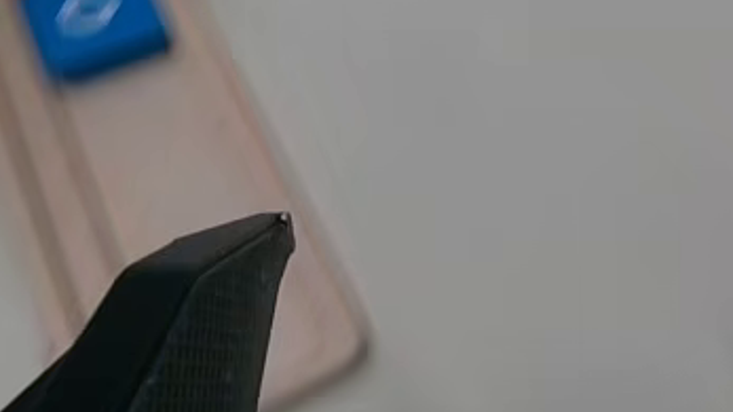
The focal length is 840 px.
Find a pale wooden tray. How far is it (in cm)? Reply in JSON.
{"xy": [125, 161], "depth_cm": 20.6}
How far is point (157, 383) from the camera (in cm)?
6.5
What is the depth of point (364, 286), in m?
0.19
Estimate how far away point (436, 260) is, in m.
0.20
